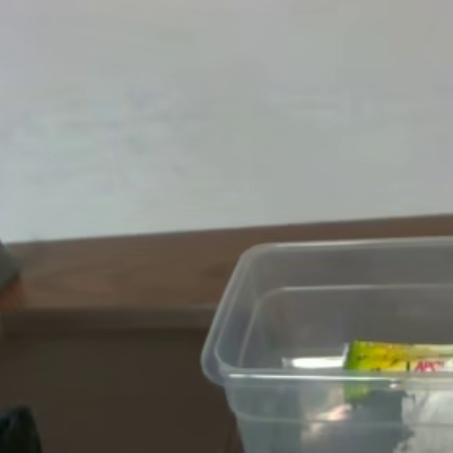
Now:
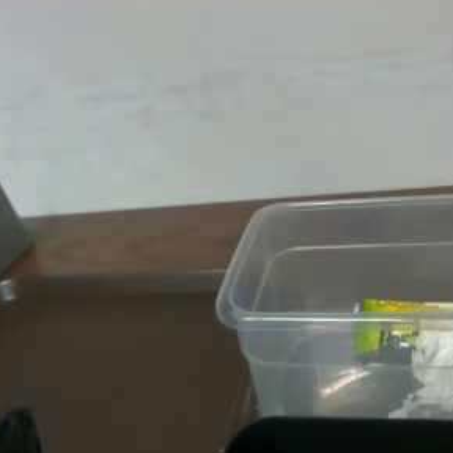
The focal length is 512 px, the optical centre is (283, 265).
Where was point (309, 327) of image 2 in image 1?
[297, 384]
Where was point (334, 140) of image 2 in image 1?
[324, 169]
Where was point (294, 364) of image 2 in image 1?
[282, 418]
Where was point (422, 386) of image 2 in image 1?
[412, 434]
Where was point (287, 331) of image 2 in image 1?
[274, 387]
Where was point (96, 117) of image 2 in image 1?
[84, 144]
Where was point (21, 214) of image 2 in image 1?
[5, 242]
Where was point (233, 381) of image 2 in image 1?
[220, 424]
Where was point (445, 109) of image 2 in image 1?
[436, 139]
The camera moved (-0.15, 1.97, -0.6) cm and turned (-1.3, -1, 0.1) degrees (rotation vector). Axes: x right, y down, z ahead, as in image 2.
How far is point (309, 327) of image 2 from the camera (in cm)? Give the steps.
Same point in image 1: (297, 384)
Lens distortion: small
Corrected for the turn = (297, 384) rotated by (1.3, 1, -0.1) degrees = (306, 372)
Disparity in y = 372 - 327 = 45 px
Pixels from centre = 372 - 265 = 107 px
Depth = (focal length * move down - pixels from centre * move ahead) / disparity = (512 * 1.97 - 107 * (-0.6)) / 45 = (1008.64 - (-64.2)) / 45 = 1072.84 / 45 = 23.8 cm
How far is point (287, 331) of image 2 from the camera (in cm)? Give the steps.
Same point in image 1: (274, 387)
Lens distortion: small
Corrected for the turn = (274, 387) rotated by (1.3, 1, -0.1) degrees = (283, 375)
Disparity in y = 375 - 331 = 44 px
Pixels from centre = 375 - 265 = 110 px
Depth = (focal length * move down - pixels from centre * move ahead) / disparity = (512 * 1.97 - 110 * (-0.6)) / 44 = (1008.64 - (-66)) / 44 = 1074.64 / 44 = 24.4 cm
